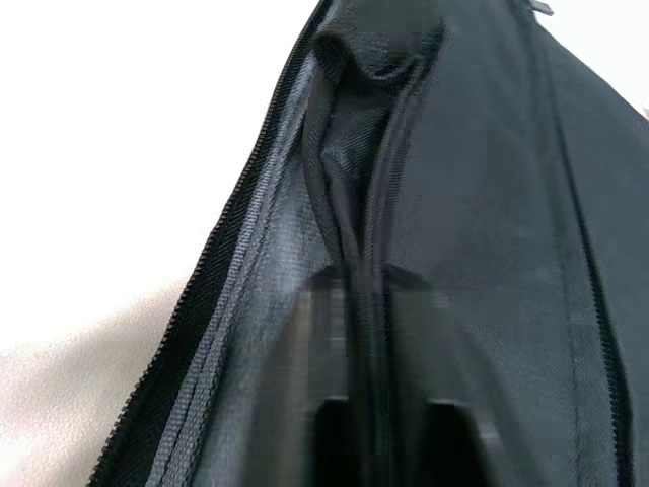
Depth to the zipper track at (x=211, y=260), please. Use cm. 9.1 cm.
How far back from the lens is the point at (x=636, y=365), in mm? 135 mm.
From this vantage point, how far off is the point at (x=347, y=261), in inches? 3.6 in.
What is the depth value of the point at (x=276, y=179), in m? 0.100 m.
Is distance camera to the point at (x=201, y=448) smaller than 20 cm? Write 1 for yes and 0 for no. 1
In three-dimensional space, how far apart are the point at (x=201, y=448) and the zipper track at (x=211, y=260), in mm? 39 mm.
